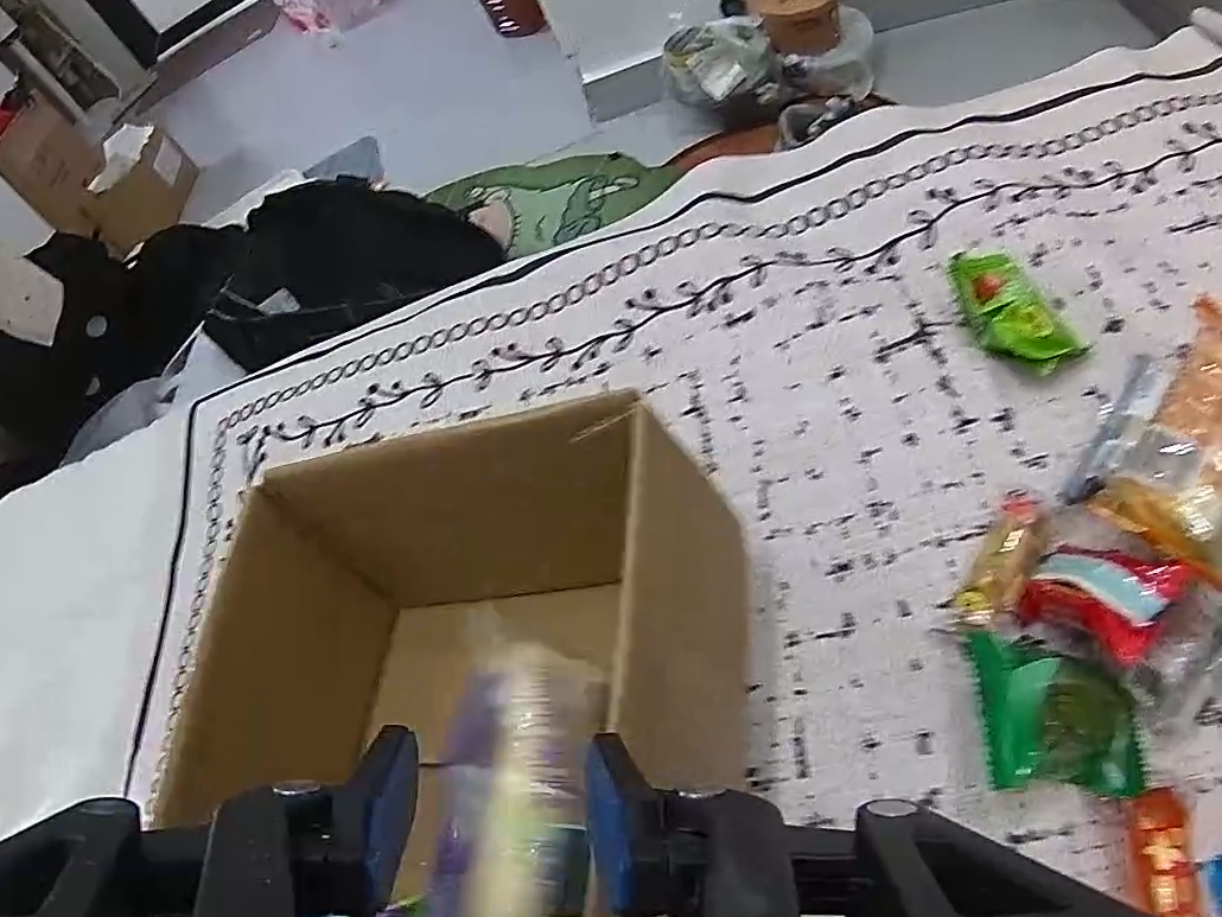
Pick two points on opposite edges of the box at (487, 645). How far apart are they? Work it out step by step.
True size: about 18.4 cm
Edge pixels: (180, 710), (747, 592)
Size in pixels = sqrt((747 - 180)^2 + (710 - 592)^2) = 579 px
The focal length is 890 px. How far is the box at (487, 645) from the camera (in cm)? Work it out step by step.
Depth = focal length * true size / size in pixels = 890 * 18.4 / 579 = 28.3 cm
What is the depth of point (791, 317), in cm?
34.5
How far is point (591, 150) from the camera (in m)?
1.253
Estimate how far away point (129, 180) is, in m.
1.658
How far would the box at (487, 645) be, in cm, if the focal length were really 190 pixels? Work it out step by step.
Depth = focal length * true size / size in pixels = 190 * 18.4 / 579 = 6.0 cm
